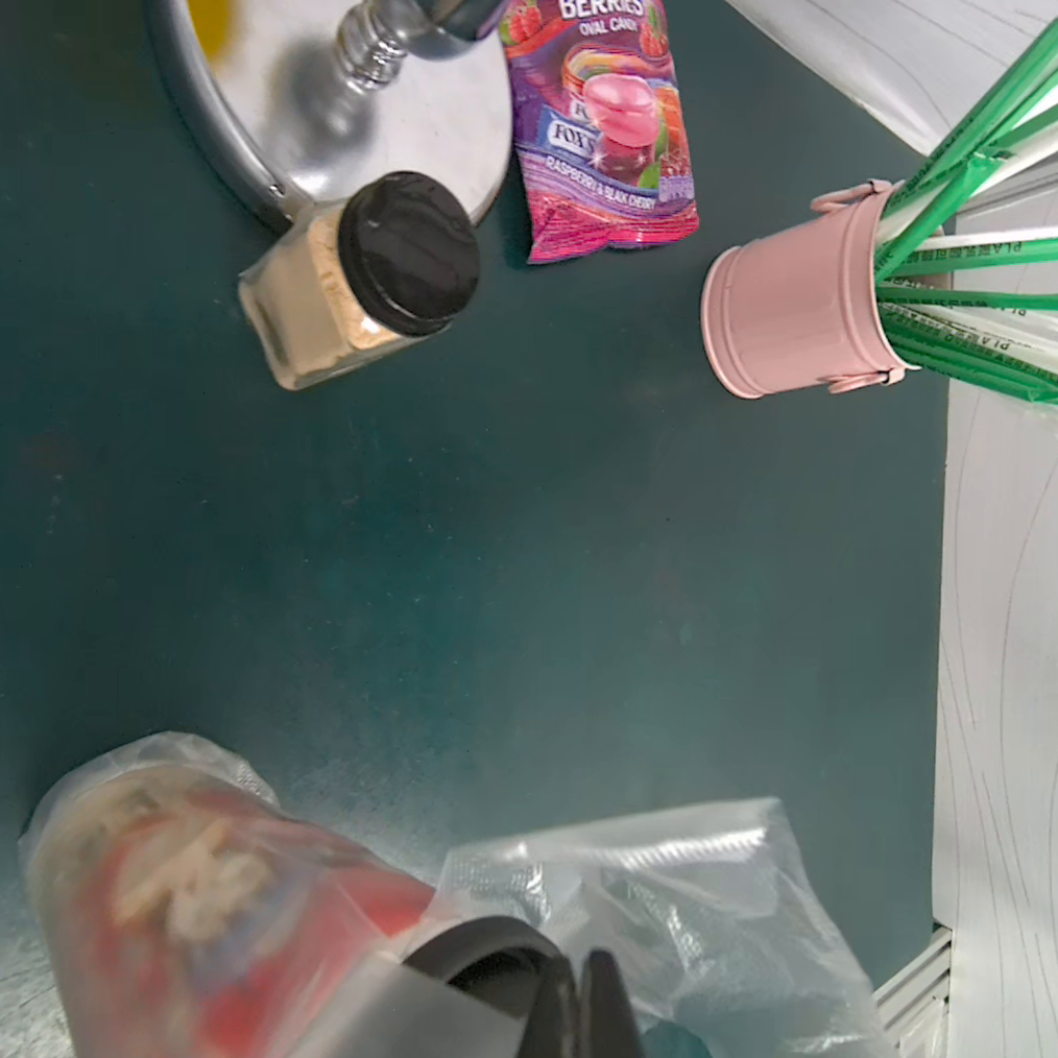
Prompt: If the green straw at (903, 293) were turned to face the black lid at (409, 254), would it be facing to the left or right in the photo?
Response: Left

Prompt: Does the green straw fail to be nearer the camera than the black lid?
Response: Yes

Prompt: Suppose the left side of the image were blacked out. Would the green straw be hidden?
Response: No

